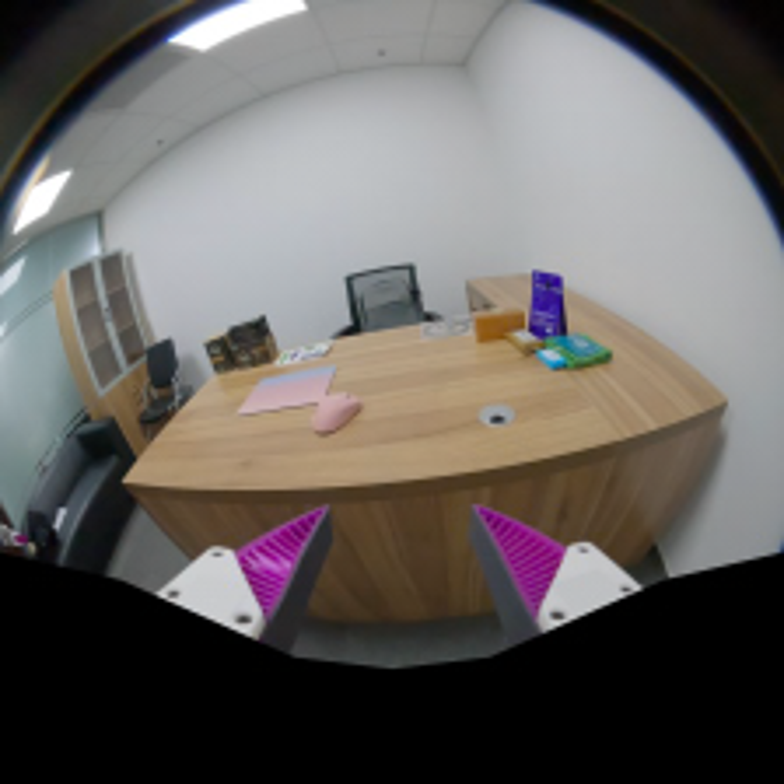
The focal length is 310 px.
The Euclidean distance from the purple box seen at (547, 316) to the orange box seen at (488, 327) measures 0.177 meters.
